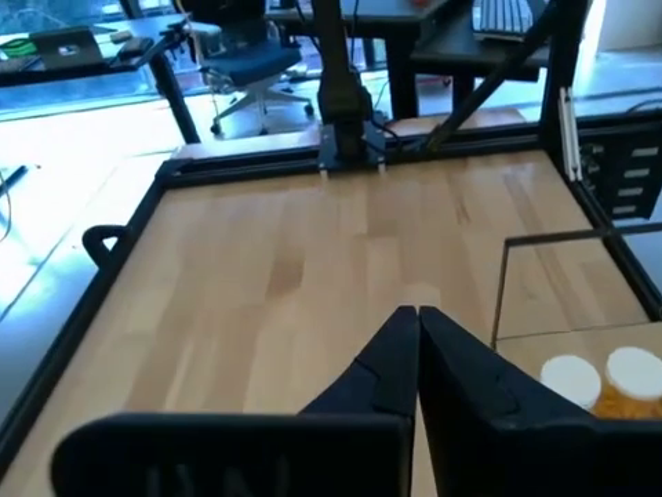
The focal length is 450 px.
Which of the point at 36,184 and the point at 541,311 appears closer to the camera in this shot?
the point at 541,311

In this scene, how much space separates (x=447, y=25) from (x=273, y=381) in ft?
3.524

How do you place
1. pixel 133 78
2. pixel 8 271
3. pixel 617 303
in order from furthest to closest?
pixel 133 78 > pixel 8 271 > pixel 617 303

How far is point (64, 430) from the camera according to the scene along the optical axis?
52.5cm

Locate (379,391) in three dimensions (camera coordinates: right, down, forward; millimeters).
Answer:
(7, 21, 64)

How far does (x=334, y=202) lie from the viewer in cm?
77.3

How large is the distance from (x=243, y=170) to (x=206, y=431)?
865mm

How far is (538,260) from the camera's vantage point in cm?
58.8

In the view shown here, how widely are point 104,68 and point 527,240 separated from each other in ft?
6.505

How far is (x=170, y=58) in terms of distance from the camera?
230.9 cm

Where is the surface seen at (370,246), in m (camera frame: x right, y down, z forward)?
(0.060, -0.003, 0.669)

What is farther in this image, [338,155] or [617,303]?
[338,155]

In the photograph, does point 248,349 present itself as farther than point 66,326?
No

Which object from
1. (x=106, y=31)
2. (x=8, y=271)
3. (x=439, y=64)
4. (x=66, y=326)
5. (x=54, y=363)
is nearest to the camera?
(x=54, y=363)

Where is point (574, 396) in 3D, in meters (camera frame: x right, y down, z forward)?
(0.188, 0.115, 0.325)

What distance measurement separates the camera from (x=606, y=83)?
10.204 ft

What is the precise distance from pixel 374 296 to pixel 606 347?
28.0cm

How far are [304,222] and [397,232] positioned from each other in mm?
159

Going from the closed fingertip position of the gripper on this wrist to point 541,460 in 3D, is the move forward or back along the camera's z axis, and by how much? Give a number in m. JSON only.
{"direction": "back", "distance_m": 0.068}

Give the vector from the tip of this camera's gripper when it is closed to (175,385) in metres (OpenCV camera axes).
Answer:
(-0.202, 0.142, 0.436)

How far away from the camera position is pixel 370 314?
570 mm

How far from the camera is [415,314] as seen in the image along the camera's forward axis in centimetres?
9.8

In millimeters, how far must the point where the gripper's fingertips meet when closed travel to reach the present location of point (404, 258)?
537

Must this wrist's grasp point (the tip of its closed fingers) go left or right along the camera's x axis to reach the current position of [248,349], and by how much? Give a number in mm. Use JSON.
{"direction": "left", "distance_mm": 121}

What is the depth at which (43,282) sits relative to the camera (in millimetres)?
2343

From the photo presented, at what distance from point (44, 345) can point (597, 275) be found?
216.3 cm

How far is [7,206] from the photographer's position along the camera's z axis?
2996 millimetres
